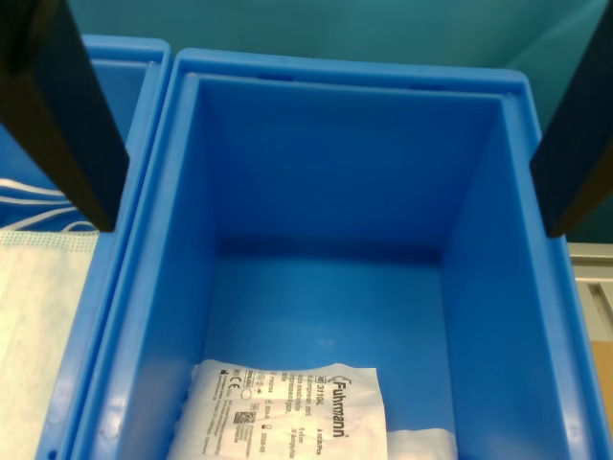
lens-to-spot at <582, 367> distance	20 cm
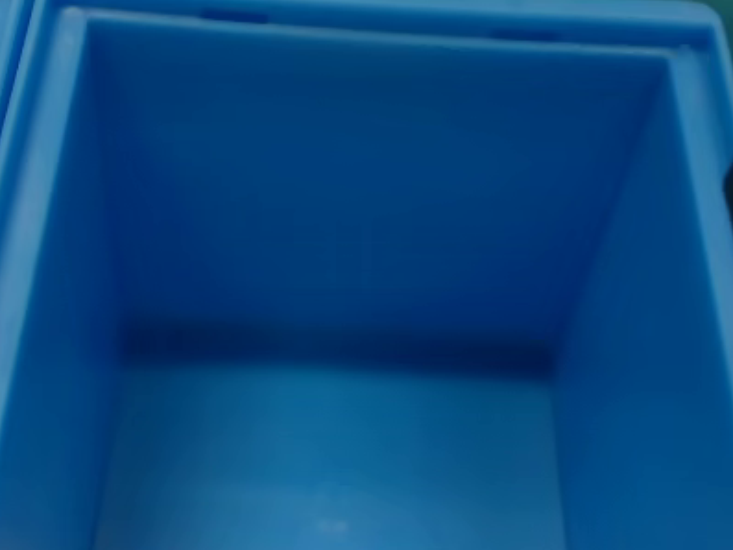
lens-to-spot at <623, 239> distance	30 cm
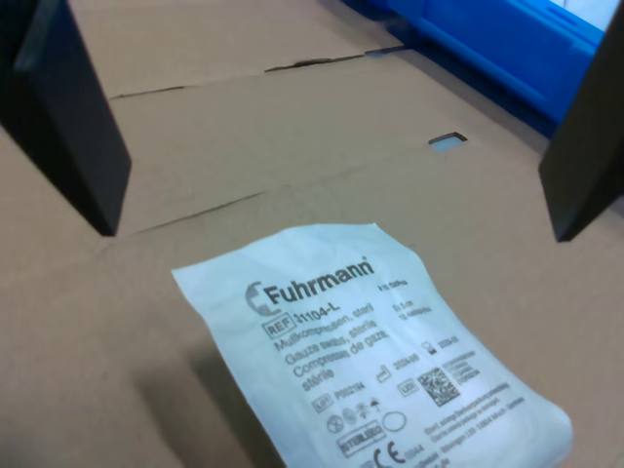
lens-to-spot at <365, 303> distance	16 cm
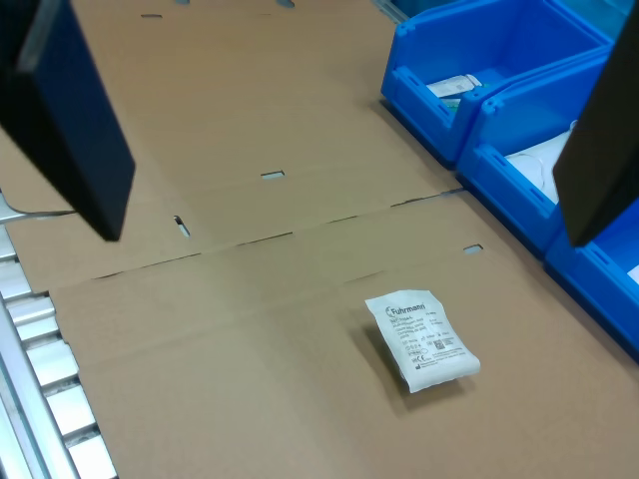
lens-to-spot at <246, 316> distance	50 cm
